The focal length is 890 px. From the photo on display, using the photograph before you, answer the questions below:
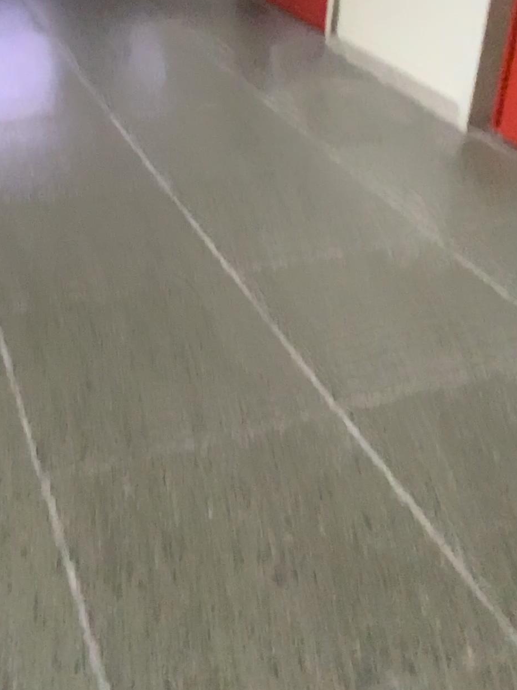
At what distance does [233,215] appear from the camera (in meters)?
2.87

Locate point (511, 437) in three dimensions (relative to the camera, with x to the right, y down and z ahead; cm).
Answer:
(56, 20, 203)

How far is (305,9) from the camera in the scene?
15.6 feet

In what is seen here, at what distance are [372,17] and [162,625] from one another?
129 inches

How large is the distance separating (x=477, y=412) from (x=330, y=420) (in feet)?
1.13

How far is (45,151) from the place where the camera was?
10.6 feet

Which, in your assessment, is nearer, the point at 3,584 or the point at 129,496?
the point at 3,584

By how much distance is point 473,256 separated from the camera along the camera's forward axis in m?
2.70

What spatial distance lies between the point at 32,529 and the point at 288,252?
125 centimetres

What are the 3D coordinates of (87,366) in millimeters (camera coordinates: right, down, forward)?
(-417, 51, 2165)

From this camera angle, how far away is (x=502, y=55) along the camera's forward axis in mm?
3385

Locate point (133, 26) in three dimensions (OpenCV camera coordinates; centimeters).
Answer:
(-67, -171, 463)

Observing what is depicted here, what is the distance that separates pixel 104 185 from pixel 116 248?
452mm

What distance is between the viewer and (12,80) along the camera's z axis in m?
3.86

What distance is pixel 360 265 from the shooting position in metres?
2.63

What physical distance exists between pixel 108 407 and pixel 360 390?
1.95ft

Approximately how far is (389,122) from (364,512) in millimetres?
2185

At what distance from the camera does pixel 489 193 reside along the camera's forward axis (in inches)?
121

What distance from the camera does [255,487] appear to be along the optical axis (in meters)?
1.87

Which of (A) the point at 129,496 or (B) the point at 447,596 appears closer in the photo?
(B) the point at 447,596
